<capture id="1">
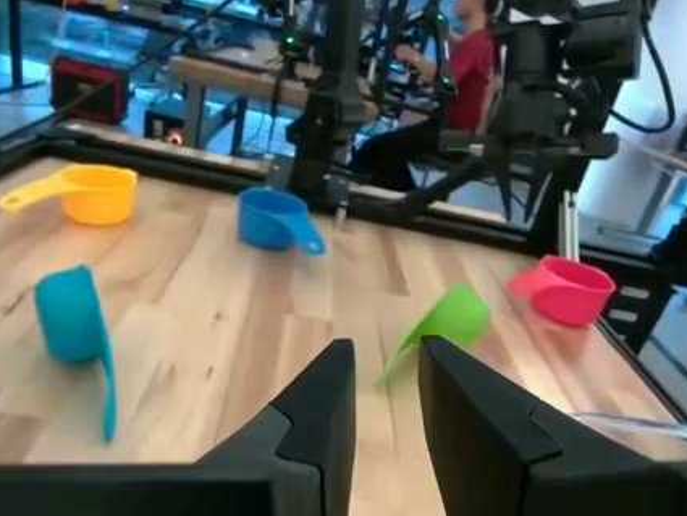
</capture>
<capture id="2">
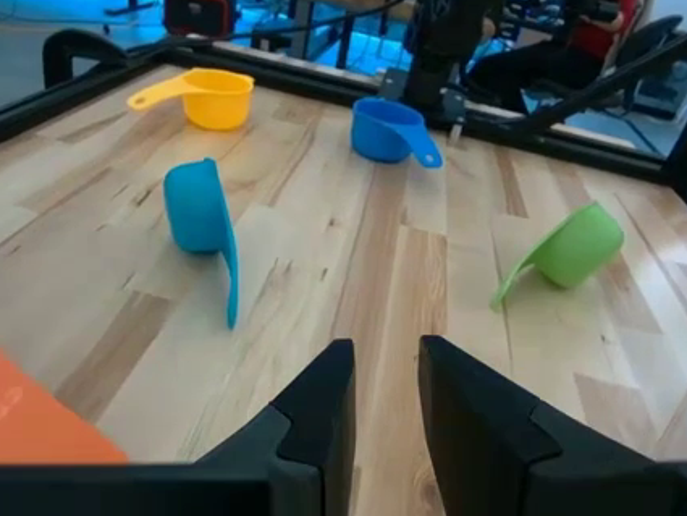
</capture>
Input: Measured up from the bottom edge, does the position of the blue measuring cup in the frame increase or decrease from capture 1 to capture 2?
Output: Increase
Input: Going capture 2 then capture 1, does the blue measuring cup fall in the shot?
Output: Yes
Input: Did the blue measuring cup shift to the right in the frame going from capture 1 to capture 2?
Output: Yes
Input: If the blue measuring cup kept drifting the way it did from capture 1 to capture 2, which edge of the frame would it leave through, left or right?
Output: Right
